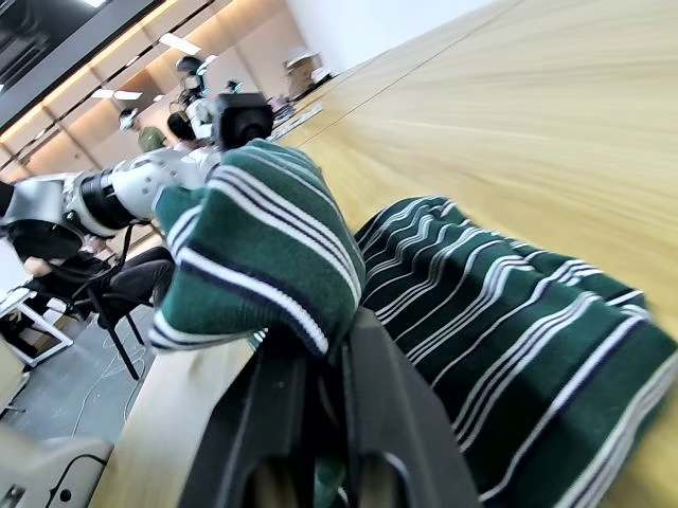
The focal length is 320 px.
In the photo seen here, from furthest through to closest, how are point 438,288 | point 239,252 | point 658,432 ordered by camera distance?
point 438,288
point 658,432
point 239,252

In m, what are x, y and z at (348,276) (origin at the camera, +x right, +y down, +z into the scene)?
(0.003, 0.001, 0.081)

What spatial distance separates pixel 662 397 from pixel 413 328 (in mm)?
94

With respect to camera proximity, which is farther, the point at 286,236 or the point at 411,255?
the point at 411,255

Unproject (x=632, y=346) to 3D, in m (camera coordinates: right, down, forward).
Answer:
(0.105, 0.026, 0.114)

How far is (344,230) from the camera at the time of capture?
92 millimetres

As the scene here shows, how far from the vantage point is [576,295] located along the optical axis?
138 mm

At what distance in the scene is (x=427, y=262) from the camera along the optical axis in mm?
195

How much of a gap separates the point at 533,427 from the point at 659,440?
0.038 meters

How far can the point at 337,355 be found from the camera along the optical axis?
7.0cm

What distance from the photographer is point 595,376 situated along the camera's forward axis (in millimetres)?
114

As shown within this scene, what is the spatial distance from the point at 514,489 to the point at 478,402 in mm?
30

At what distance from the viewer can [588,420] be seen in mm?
108

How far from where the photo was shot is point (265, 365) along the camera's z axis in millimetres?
65

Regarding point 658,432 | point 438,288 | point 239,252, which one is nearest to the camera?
point 239,252

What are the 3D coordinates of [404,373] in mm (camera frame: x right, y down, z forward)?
(13, 20, 64)

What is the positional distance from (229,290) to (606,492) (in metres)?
0.131

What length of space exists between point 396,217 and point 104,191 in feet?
1.008

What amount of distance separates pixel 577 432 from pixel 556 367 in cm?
2.3

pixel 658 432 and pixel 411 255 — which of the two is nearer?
pixel 658 432

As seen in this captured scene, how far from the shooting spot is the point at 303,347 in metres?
0.070

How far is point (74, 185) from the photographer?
339 millimetres

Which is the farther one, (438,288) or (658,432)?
(438,288)
